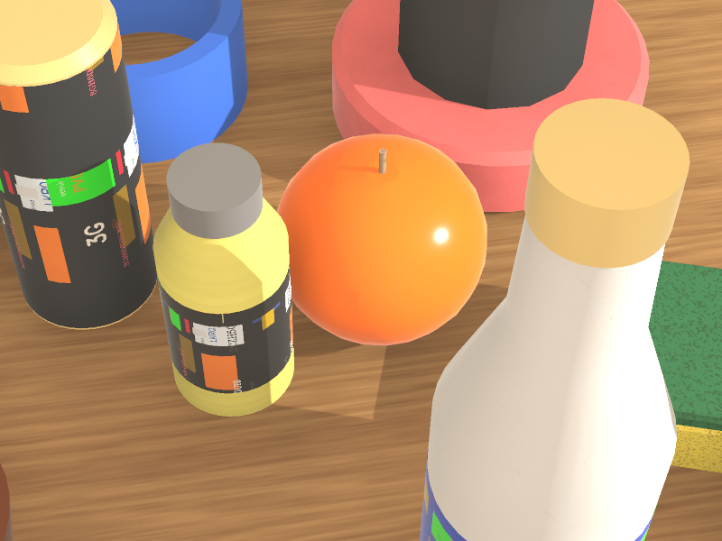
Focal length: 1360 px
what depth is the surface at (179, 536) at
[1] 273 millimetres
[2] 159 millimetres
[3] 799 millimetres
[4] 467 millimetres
4
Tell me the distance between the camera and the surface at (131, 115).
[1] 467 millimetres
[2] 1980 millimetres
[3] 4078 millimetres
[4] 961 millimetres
1
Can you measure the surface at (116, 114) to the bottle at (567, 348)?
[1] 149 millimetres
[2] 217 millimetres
2
